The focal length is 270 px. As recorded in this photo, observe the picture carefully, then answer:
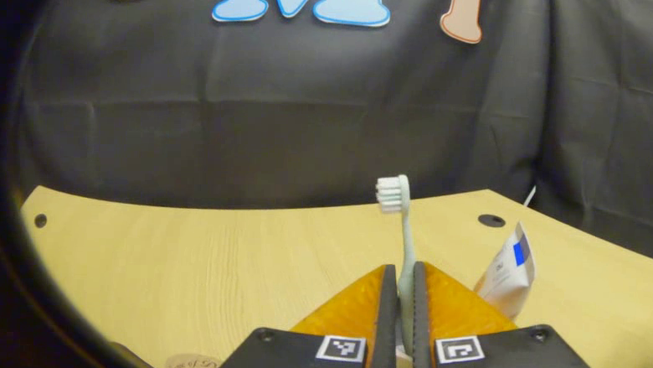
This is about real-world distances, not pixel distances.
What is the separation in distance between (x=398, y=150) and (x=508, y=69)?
0.480m

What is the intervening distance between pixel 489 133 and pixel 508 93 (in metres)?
0.169

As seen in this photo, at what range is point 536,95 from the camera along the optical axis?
66.0 cm

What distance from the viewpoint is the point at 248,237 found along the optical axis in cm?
40.4

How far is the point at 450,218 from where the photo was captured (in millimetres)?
487

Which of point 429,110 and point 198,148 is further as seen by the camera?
point 429,110

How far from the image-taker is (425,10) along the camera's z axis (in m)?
0.483

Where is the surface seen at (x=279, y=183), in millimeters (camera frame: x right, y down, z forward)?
(-106, 0, 589)

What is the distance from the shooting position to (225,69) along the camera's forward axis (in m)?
0.480

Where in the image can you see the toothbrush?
(408,264)

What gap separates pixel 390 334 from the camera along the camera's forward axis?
0.078 metres

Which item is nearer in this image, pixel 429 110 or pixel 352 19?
pixel 352 19

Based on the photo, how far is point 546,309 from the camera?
8.16 inches

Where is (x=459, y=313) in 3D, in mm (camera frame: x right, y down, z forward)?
(46, 60, 85)

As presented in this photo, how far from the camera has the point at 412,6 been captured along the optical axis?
479 millimetres

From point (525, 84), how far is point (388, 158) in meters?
0.571

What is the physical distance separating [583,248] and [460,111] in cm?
50.8

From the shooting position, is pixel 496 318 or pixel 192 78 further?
pixel 192 78
